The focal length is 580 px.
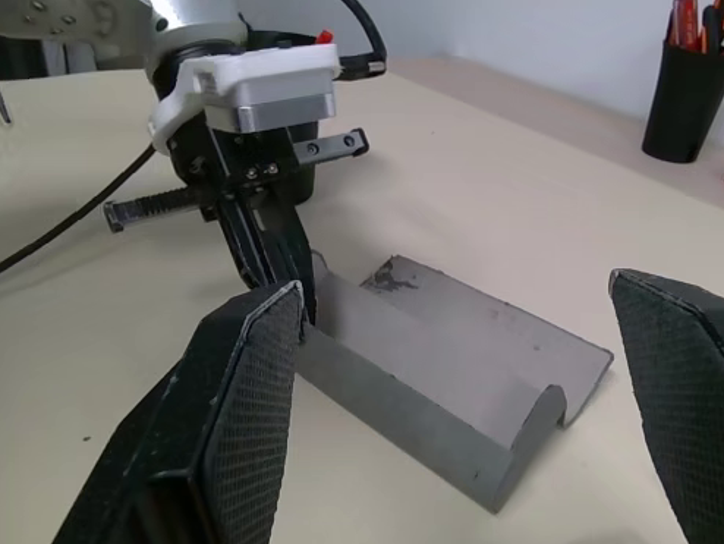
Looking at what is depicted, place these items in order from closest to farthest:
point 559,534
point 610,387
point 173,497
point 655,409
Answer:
1. point 173,497
2. point 655,409
3. point 559,534
4. point 610,387

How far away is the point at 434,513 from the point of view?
0.743 feet

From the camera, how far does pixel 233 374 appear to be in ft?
0.232

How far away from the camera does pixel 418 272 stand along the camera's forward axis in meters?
0.363

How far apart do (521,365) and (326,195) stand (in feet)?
0.781

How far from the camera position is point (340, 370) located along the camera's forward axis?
0.268 meters

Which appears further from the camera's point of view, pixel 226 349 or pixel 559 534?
pixel 559 534

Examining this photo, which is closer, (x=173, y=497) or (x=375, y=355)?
(x=173, y=497)

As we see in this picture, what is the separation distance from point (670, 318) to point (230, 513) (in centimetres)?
6.3

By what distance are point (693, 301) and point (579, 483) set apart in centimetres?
19.1

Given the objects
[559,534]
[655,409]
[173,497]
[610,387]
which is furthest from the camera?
[610,387]

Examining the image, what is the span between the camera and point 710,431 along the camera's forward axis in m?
0.068

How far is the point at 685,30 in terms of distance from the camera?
22.30 inches

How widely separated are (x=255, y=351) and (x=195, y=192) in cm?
22.7

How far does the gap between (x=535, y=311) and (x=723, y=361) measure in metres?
0.287

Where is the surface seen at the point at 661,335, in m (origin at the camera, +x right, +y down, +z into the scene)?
(0.044, 0.009, 0.081)

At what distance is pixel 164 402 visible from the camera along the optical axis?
0.068 metres

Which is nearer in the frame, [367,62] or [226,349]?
[226,349]

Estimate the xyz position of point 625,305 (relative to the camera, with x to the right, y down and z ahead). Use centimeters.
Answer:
(4.5, 0.6, 9.6)

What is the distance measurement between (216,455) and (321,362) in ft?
0.691

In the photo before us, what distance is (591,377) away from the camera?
28.9 centimetres

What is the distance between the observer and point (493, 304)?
13.36 inches

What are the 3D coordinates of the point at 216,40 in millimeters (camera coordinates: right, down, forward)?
(-69, -111, 276)
